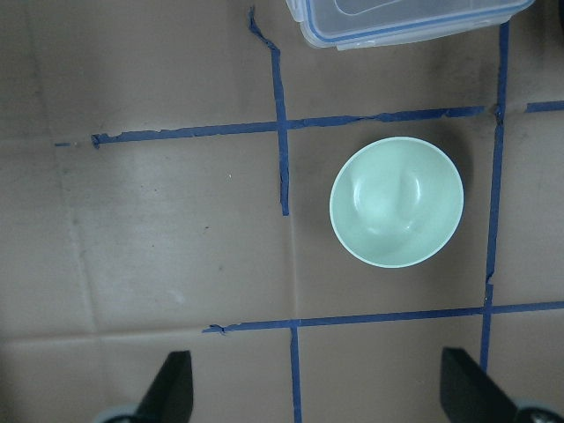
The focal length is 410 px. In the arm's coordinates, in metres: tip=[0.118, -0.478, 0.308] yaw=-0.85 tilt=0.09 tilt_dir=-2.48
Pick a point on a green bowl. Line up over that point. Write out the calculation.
Green bowl: at (397, 203)
Spot straight below the gripper: (296, 211)
Offset right in the image: about 0.114 m
Offset up in the image: about 0.007 m
Image right, in the arm's axes = (cos(yaw), sin(yaw)) = (cos(-0.85), sin(-0.85)) = (0.660, -0.751)
Image up, in the arm's axes = (-sin(yaw), cos(yaw)) = (0.751, 0.660)
Move = offset right * image right + offset up * image up = 0.114 * (0.660, -0.751) + 0.007 * (0.751, 0.660) = (0.080, -0.081) m
Goal = tip + move = (0.118, -0.478) + (0.080, -0.081) = (0.198, -0.559) m
Distance to move = sqrt(0.080^2 + (-0.081)^2) = 0.114 m
Lined up already (within 0.02 m)? 0.114 >= 0.02, so no
